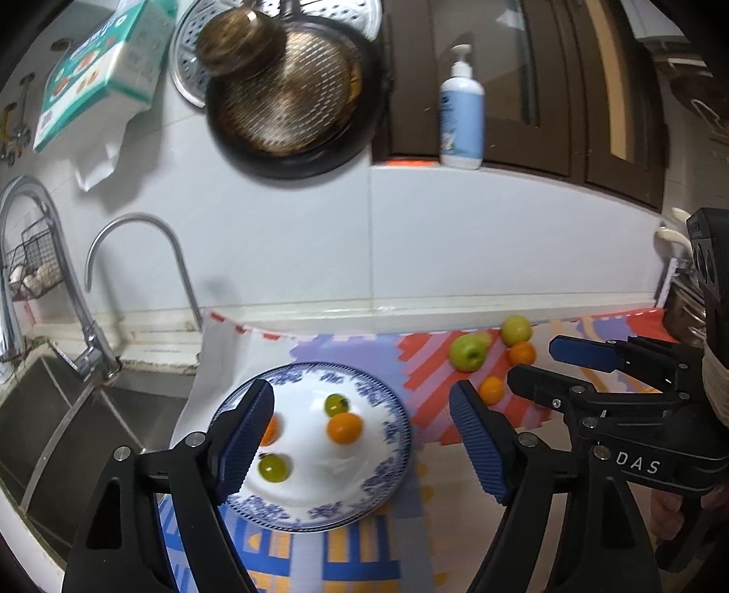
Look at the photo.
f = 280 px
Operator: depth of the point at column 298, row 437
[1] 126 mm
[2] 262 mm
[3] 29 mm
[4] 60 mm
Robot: [2]
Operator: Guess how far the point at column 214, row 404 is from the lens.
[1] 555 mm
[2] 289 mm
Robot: [2]
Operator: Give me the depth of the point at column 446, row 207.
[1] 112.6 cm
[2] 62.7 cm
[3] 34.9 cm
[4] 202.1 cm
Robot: [3]
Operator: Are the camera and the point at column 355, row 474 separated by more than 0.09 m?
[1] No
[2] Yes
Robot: [2]
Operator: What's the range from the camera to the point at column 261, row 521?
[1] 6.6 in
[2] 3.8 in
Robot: [1]
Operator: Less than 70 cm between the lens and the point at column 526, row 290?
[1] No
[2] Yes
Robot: [2]
